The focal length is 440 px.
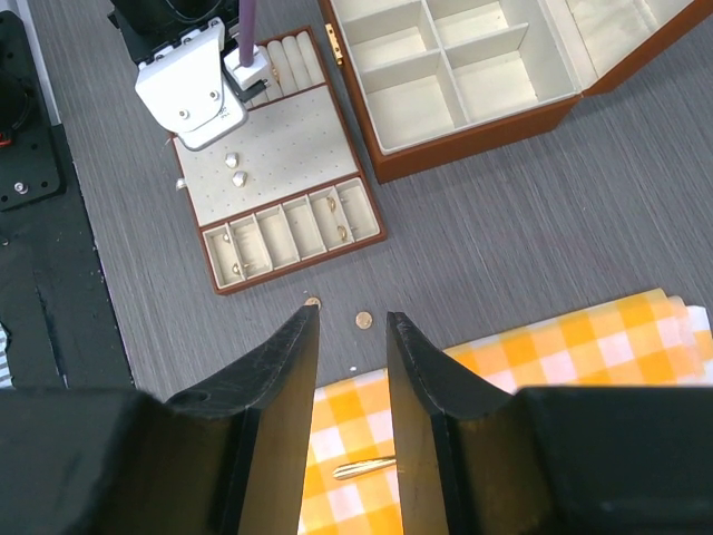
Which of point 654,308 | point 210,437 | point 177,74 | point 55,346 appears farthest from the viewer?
point 55,346

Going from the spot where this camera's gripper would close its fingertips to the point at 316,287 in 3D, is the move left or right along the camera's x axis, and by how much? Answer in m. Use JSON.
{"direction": "left", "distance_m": 0.034}

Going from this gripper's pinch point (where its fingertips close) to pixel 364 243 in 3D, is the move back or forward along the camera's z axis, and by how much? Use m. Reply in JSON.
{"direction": "forward", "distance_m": 0.229}

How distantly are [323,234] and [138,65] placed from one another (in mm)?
188

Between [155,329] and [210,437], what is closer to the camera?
[210,437]

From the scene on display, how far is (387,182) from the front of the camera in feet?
1.319

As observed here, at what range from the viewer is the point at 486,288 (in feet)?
1.269

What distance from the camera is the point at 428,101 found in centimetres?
40.6

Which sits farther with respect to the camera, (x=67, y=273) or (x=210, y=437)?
(x=67, y=273)

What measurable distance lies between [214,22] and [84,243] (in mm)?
254

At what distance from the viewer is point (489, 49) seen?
0.396m

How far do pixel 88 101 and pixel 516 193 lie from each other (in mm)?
422

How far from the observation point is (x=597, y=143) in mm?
400

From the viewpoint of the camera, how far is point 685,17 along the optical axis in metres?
0.268

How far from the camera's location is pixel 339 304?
390 millimetres

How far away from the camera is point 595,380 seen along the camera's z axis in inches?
14.49

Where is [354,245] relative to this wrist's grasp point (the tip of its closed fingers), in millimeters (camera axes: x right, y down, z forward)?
(0, -36, 226)

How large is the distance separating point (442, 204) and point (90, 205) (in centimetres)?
33.2

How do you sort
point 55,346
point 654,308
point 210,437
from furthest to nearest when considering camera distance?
point 55,346
point 654,308
point 210,437

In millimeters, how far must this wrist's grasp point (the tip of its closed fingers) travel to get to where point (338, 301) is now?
242

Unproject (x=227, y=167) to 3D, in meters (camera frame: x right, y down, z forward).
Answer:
(-0.116, -0.088, 0.387)

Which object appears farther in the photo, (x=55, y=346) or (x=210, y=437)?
(x=55, y=346)

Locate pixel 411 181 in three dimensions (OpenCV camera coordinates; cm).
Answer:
(4.9, -7.9, 40.2)

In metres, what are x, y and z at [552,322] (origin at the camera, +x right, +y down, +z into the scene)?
(0.167, 0.048, 0.375)

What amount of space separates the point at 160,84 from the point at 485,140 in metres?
0.258

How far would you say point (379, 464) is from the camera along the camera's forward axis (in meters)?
0.367

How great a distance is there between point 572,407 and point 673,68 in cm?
50.7
